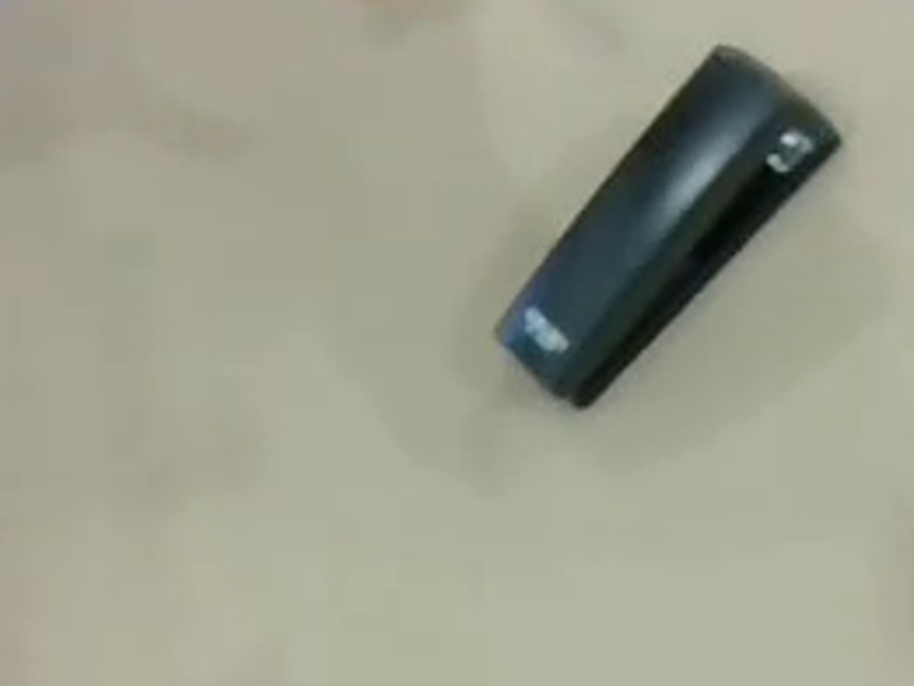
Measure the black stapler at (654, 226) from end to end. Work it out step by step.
Real size ≈ 11.2 cm
Edges: (522, 366), (789, 84)
Apparent size = √((789 - 522)² + (366 - 84)²) = 388 px
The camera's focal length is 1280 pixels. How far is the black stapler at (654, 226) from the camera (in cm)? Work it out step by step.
Depth = focal length · real size / apparent size = 1280 · 11.2 / 388 = 36.9 cm
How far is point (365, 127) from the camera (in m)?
0.43
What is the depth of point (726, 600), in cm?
38.5
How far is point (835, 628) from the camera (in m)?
0.37
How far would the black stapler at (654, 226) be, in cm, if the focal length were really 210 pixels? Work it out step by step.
Depth = focal length · real size / apparent size = 210 · 11.2 / 388 = 6.1 cm
